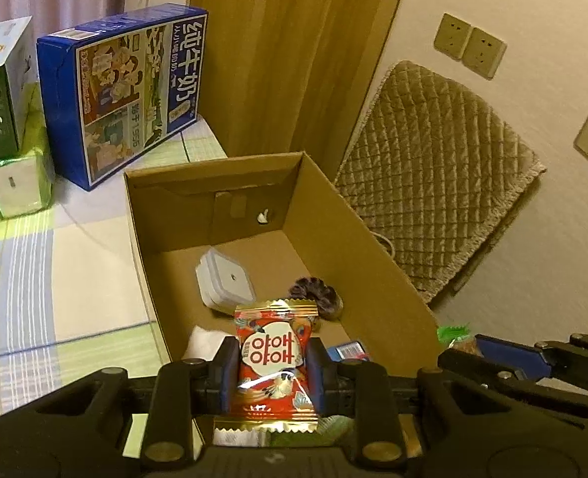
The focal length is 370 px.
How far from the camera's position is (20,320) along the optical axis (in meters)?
0.33

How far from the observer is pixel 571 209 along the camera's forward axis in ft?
1.81

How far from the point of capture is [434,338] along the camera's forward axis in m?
0.30

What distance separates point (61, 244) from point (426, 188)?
2.257 feet

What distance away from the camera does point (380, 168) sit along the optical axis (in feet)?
2.81

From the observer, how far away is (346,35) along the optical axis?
77.1 cm

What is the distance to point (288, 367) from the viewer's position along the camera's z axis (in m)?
0.14

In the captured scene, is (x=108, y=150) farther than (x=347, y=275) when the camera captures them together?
Yes

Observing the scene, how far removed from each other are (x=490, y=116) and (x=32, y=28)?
83.5 centimetres

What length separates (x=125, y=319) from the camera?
0.37 m

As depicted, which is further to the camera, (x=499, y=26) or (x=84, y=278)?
(x=499, y=26)

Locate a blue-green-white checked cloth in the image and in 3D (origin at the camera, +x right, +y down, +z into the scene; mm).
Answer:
[10, 288], at (-340, 56, 349)

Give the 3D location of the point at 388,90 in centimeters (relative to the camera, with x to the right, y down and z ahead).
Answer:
(21.9, -34.1, 79.3)

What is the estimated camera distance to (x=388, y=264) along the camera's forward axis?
1.127 feet

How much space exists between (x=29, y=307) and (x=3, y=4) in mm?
1238

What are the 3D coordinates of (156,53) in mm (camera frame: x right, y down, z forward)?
(-202, -280, 481)

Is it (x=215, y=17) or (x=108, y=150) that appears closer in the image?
(x=108, y=150)

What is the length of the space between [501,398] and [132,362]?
355 mm
